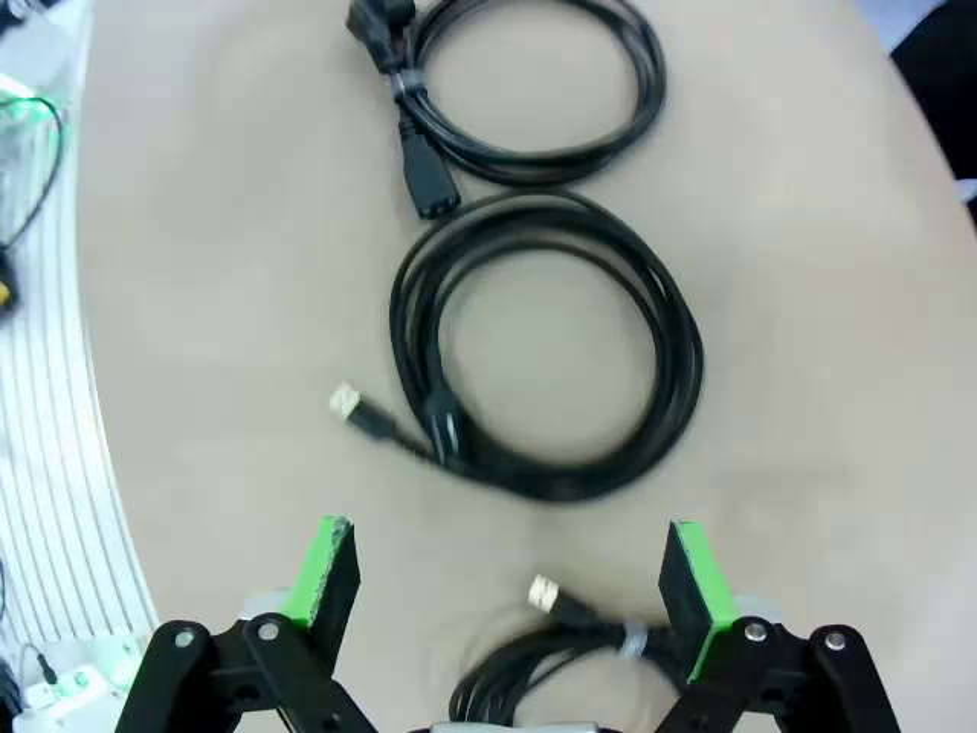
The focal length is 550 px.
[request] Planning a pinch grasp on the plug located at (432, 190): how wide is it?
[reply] about 0.02 m
